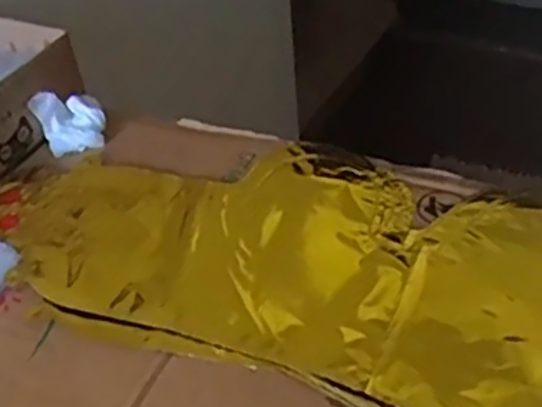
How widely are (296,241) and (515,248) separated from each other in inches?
5.82

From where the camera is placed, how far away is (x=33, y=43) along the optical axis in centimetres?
71.1

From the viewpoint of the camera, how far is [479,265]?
1.771ft

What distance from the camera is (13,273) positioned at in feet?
1.846

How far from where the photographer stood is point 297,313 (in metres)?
0.513

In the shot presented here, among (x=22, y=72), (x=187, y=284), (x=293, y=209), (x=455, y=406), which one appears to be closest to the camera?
(x=455, y=406)

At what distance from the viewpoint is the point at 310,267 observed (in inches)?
21.36

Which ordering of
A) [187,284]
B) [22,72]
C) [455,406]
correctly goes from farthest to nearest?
[22,72] > [187,284] > [455,406]

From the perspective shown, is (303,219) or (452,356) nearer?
(452,356)

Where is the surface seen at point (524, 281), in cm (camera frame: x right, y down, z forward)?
(16.3, 5.0, 52.9)

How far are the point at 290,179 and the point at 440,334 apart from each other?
0.184 m

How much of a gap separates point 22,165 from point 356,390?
344 millimetres

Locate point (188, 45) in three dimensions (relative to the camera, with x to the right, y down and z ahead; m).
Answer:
(-0.142, -0.273, 1.416)

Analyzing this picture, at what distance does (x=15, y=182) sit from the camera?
0.631 m

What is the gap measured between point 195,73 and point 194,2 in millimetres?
128

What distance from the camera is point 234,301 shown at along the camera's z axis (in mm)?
526

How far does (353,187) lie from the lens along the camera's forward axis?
2.029 ft

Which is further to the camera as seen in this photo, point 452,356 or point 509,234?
point 509,234

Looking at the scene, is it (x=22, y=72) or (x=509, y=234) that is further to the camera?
(x=22, y=72)

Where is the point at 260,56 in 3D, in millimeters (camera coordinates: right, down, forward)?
(-19, -261, 1454)

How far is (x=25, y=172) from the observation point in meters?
0.658

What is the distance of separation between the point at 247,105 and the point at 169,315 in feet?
3.296

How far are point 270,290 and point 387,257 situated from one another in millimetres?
83
